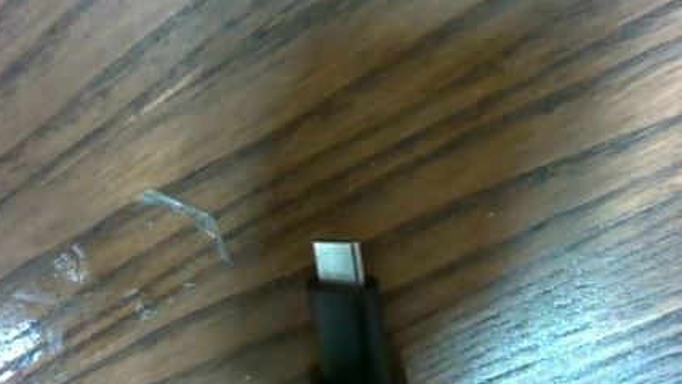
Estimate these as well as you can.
the surface at (553, 130) depth value	7.7 cm
the surface at (181, 146) depth (from camera)	8.4 cm
the surface at (481, 37) distance to camera	7.5 cm
